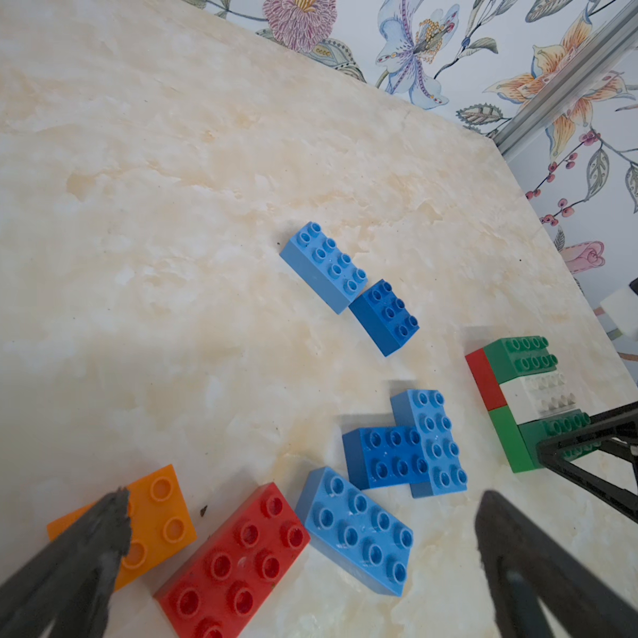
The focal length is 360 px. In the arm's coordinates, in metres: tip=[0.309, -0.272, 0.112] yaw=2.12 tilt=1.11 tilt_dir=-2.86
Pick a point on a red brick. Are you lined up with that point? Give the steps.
Red brick: pixel (235, 557)
Where the gripper would land, going straight down: (212, 532)
Offset right in the image ≈ 0.009 m
Offset up in the image ≈ -0.008 m
Image right, in the arm's axes = (cos(yaw), sin(yaw)) = (cos(2.12), sin(2.12)) = (-0.522, 0.853)
Image up, in the arm's axes = (-sin(yaw), cos(yaw)) = (-0.853, -0.522)
Move = offset right × image right + offset up × image up = 0.009 × (-0.522, 0.853) + (-0.008) × (-0.853, -0.522) = (0.002, 0.012) m
Goal = tip + move = (0.309, -0.272) + (0.002, 0.012) = (0.311, -0.260) m
Distance to move = √(0.002² + 0.012²) = 0.012 m
Lined up (within 0.02 m)? 0.012 < 0.02, so yes
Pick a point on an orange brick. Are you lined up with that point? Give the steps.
Orange brick: pixel (158, 519)
Where the gripper would land, going straight down: (212, 532)
Offset right in the image ≈ -0.025 m
Offset up in the image ≈ 0.005 m
Image right, in the arm's axes = (cos(yaw), sin(yaw)) = (cos(2.12), sin(2.12)) = (-0.522, 0.853)
Image up, in the arm's axes = (-sin(yaw), cos(yaw)) = (-0.853, -0.522)
Move = offset right × image right + offset up × image up = -0.025 × (-0.522, 0.853) + 0.005 × (-0.853, -0.522) = (0.009, -0.024) m
Goal = tip + move = (0.309, -0.272) + (0.009, -0.024) = (0.318, -0.296) m
Distance to move = √(0.009² + (-0.024)²) = 0.026 m
Lined up (within 0.02 m)? 0.026 ≥ 0.02, so no
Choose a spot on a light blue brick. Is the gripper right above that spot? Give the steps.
Light blue brick: pixel (353, 533)
Where the gripper would land, going straight down: (212, 532)
Offset right in the image ≈ 0.070 m
Offset up in the image ≈ 0.002 m
Image right, in the arm's axes = (cos(yaw), sin(yaw)) = (cos(2.12), sin(2.12)) = (-0.522, 0.853)
Image up, in the arm's axes = (-sin(yaw), cos(yaw)) = (-0.853, -0.522)
Move = offset right × image right + offset up × image up = 0.070 × (-0.522, 0.853) + 0.002 × (-0.853, -0.522) = (-0.038, 0.059) m
Goal = tip + move = (0.309, -0.272) + (-0.038, 0.059) = (0.271, -0.213) m
Distance to move = √((-0.038)² + 0.059²) = 0.070 m
Lined up (within 0.02 m)? 0.070 ≥ 0.02, so no
